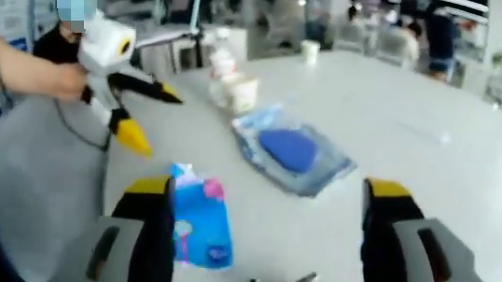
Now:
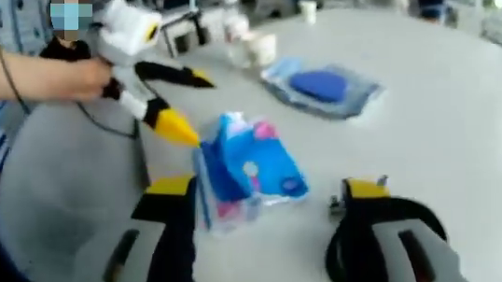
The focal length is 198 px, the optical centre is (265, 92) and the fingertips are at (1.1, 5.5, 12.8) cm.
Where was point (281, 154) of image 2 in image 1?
[220, 218]
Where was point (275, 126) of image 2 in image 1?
[225, 187]
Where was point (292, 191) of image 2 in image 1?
[215, 261]
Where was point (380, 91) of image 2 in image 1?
[349, 170]
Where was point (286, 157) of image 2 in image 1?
[225, 223]
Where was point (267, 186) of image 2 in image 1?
[194, 249]
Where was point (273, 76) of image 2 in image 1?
[245, 126]
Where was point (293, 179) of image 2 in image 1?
[221, 249]
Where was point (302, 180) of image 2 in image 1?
[231, 252]
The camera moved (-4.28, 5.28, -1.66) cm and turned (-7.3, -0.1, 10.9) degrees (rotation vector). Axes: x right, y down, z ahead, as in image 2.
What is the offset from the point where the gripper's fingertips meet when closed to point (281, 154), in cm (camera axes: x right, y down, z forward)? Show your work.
In image 1: (220, 218)
Lens distortion: too large to triangulate
Estimated depth ~ 21.5 cm
Right of the camera ~ 1.8 cm
Down from the camera ~ 7.0 cm
Offset = (right, down, depth) - fingertips = (1.8, 7.0, 21.5) - (1.1, 5.5, 12.8) = (0.7, 1.5, 8.7) cm
Between the fingers? no
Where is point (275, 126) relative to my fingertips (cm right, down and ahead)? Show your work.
In image 1: (225, 187)
Lens distortion: too large to triangulate
Estimated depth ~ 27.3 cm
Right of the camera = (x - centre x) * depth / focal length = (275 - 265) * 27.3 / 198 = 1.4 cm
Down from the camera = (y - centre y) * depth / focal length = (126 - 92) * 27.3 / 198 = 4.7 cm
Offset = (right, down, depth) - fingertips = (1.4, 4.7, 27.3) - (1.1, 5.5, 12.8) = (0.3, -0.8, 14.5) cm
Between the fingers? no
